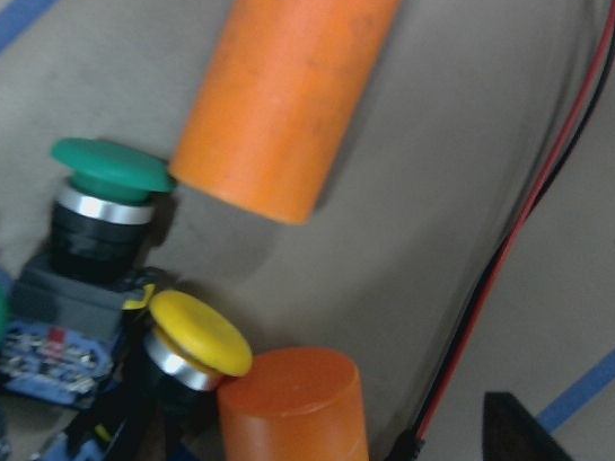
Is it the plain orange cylinder at x=314, y=8 or the green-capped button at x=115, y=173 that's closer to the gripper fingers?
=> The green-capped button
